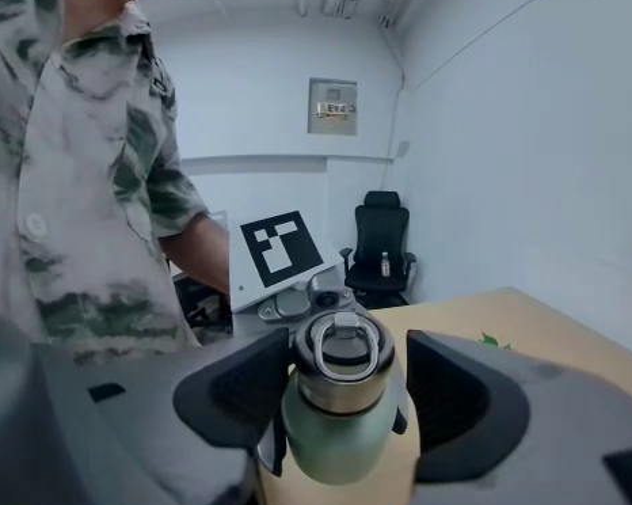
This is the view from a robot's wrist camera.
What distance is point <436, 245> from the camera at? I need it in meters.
1.426

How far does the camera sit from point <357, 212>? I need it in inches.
78.2

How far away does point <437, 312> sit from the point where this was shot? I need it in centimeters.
62.0

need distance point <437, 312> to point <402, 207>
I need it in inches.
60.1

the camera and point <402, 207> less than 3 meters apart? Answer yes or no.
Yes

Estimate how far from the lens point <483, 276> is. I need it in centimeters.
94.8

